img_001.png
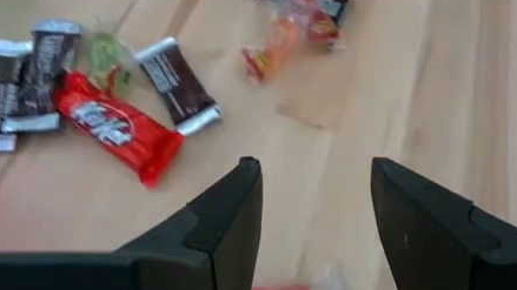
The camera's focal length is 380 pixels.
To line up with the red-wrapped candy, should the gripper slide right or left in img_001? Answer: Left.
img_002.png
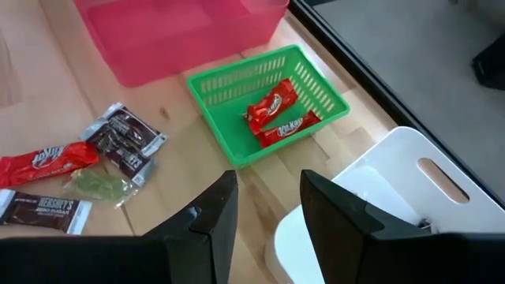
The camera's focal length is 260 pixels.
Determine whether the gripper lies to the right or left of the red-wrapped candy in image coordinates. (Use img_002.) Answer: Right.
